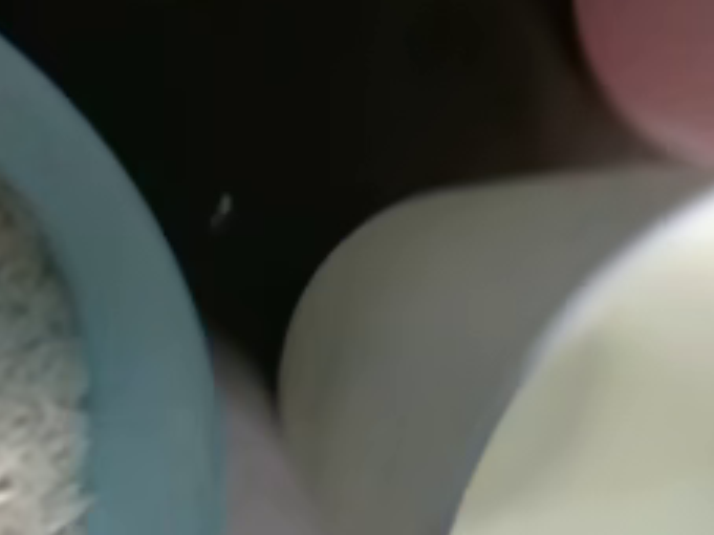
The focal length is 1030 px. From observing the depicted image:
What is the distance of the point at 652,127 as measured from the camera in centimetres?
16.4

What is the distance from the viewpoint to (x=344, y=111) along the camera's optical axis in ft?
0.51

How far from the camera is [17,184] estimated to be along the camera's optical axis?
129mm

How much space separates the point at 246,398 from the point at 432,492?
3.09 inches

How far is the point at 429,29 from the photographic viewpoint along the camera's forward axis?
15.7cm

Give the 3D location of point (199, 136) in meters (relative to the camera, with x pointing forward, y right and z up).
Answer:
(0.148, -0.023, 0.019)

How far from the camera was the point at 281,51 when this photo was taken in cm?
15.0

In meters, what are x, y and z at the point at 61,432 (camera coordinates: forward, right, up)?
(0.137, -0.041, -0.023)

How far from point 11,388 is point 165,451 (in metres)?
0.03

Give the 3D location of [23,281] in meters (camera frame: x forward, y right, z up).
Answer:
(0.132, -0.044, -0.002)

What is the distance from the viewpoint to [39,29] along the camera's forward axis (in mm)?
139

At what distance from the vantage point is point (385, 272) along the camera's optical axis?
125 millimetres

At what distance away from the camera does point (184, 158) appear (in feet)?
0.49

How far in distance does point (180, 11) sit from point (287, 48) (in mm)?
17

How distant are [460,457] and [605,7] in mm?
98

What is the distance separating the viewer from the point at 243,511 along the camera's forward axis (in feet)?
0.52

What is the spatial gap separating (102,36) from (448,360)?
0.08m

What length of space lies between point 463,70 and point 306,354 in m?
0.05
